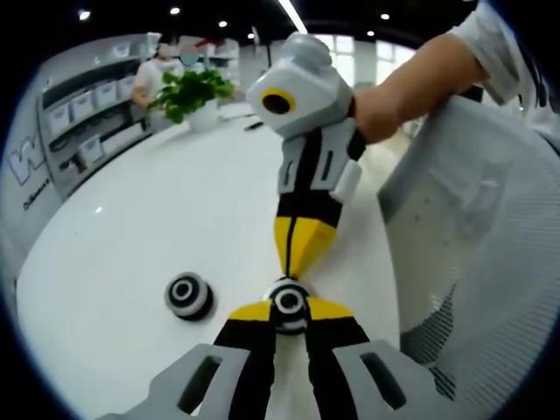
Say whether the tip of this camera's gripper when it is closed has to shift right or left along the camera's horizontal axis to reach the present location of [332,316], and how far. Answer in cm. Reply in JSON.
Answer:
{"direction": "right", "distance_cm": 2.0}

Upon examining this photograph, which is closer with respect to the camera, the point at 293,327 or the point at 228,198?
the point at 293,327

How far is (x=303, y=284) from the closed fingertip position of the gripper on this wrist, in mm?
20

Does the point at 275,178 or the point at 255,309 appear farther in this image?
the point at 275,178

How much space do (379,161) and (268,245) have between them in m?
2.60

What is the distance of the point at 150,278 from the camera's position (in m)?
0.15

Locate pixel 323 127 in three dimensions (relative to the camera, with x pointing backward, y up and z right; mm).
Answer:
(-136, 70, 30)

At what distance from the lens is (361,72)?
3.48 m

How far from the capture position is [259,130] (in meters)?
0.55

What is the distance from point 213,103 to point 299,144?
0.72 metres

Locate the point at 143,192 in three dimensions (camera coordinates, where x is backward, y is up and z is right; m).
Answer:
(-0.303, 0.045, -0.299)

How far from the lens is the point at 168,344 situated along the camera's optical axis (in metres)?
0.10

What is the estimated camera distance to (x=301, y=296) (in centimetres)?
12.4

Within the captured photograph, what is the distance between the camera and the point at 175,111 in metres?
0.57

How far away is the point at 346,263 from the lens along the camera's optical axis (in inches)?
6.50

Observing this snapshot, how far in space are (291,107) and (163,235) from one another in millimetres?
213

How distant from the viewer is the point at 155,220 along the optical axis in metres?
0.23

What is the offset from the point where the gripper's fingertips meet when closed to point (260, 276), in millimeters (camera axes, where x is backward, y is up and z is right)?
(-43, 3, -26)

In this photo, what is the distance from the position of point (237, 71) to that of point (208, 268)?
15.888ft

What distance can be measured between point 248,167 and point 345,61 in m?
5.20

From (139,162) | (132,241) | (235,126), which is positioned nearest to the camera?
(132,241)

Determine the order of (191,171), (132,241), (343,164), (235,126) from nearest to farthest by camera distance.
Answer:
(343,164) → (132,241) → (191,171) → (235,126)

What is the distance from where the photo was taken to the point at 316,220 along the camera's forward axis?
12.6 cm

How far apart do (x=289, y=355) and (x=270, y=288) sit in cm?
5.4

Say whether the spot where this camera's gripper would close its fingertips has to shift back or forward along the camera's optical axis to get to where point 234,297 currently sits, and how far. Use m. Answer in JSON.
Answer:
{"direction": "forward", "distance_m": 0.027}

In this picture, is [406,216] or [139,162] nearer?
[406,216]

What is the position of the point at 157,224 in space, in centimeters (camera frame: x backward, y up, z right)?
(-22.2, -1.4, -18.4)
